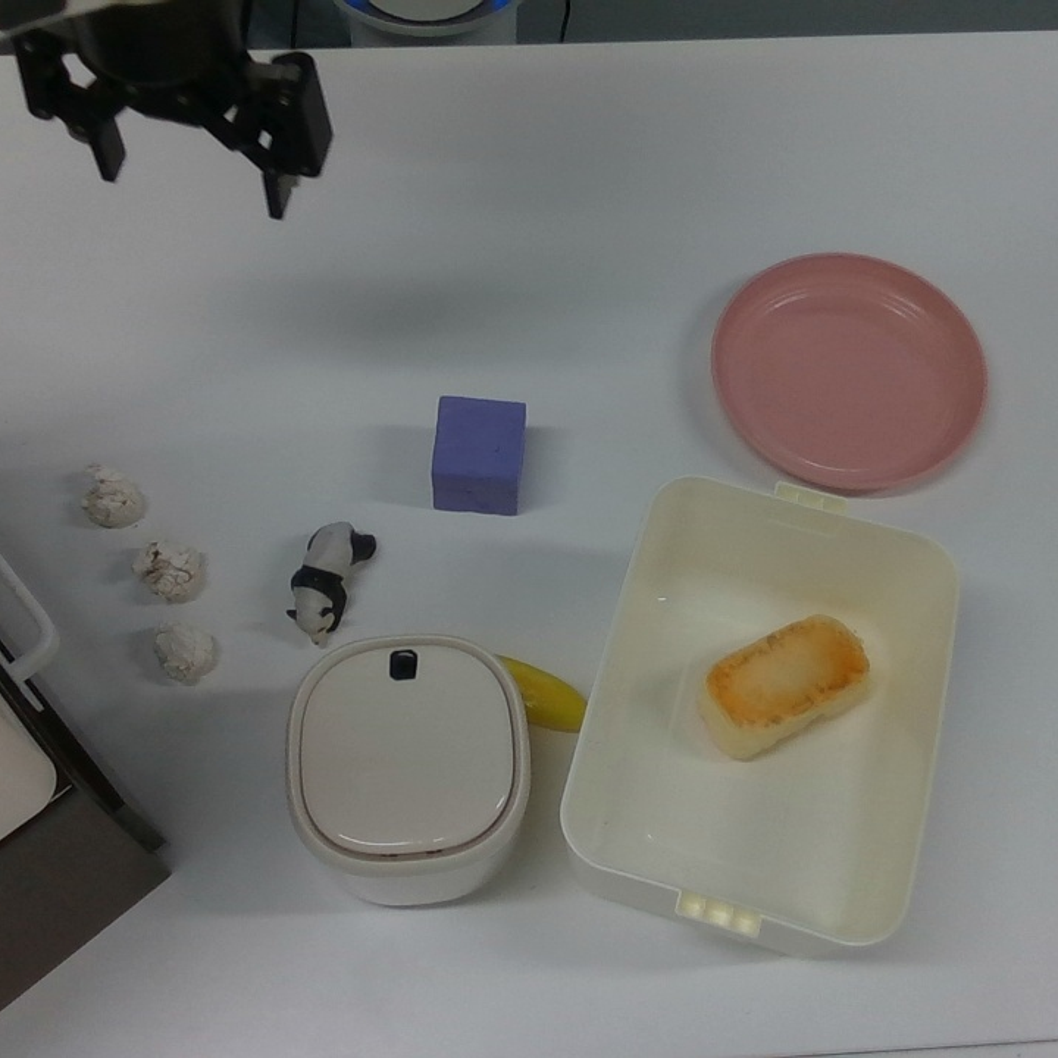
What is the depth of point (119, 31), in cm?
56.8
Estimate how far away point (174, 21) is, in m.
0.567
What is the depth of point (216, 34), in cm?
59.1
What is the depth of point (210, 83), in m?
0.625
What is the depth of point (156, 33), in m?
0.570
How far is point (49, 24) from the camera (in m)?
0.629
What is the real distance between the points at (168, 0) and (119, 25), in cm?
2.3
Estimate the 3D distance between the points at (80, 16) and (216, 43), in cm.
5.9
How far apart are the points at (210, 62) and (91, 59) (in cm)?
5.3
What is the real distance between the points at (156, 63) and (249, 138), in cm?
7.6
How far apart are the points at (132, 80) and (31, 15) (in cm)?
6.9
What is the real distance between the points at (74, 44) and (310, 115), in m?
0.116
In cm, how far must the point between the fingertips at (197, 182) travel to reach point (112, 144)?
4.8
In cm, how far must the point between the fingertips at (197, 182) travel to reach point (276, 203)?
5.2
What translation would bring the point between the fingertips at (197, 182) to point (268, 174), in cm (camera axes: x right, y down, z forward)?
4.6, 0.5, -3.8
